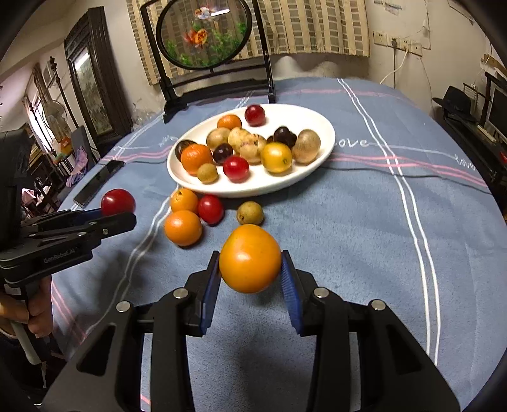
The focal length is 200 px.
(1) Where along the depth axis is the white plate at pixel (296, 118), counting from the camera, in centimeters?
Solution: The camera is 32.1 cm from the white plate at pixel (296, 118).
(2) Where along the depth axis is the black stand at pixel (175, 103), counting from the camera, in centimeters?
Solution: The camera is 56.5 cm from the black stand at pixel (175, 103).
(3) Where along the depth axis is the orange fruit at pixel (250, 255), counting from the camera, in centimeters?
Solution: The camera is 9.9 cm from the orange fruit at pixel (250, 255).
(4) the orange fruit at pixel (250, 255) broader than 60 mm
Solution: No
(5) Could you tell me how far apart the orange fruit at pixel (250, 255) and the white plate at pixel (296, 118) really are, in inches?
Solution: Around 11.9 in.
